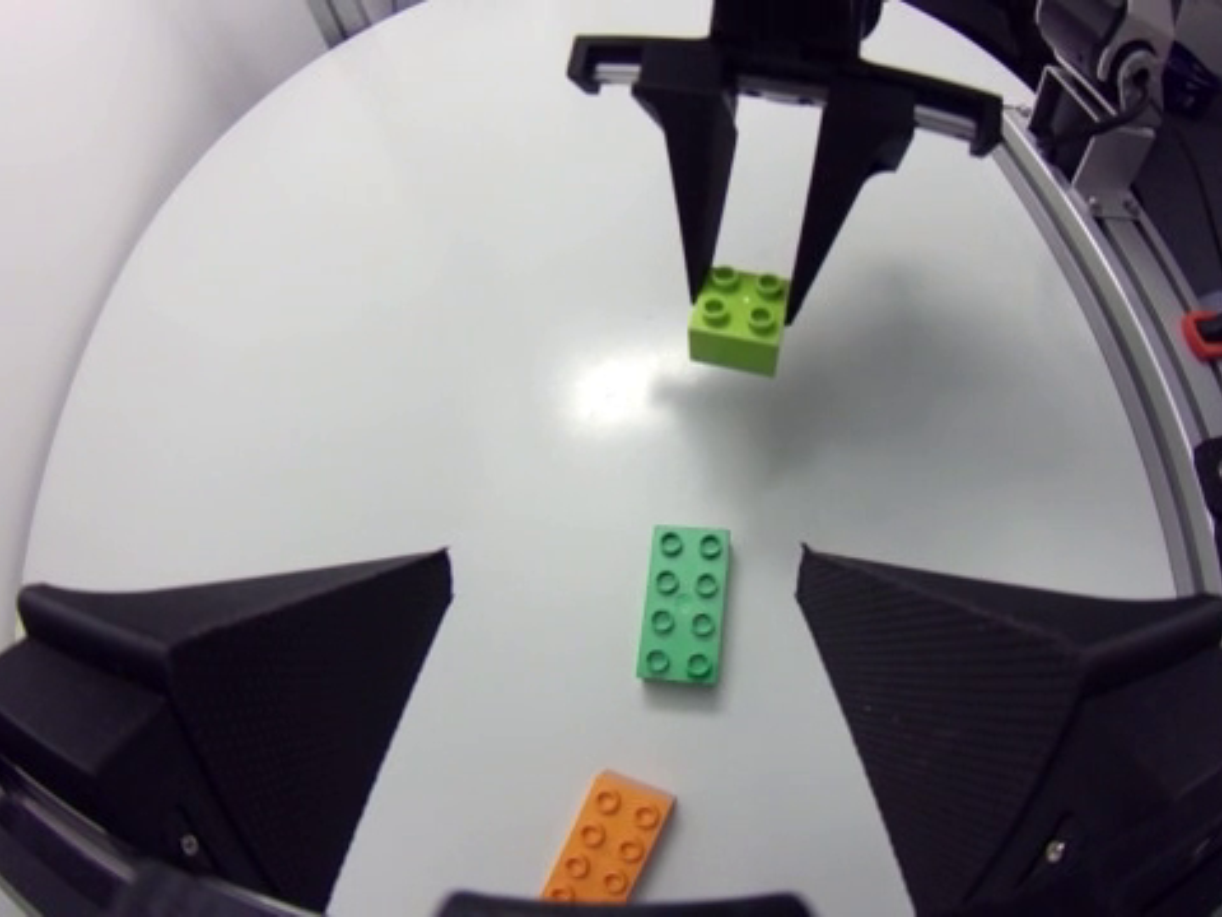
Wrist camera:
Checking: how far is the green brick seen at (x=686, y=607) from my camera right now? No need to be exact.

I'd say 22 centimeters.

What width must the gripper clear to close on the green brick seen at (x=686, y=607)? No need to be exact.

3 centimeters or so.

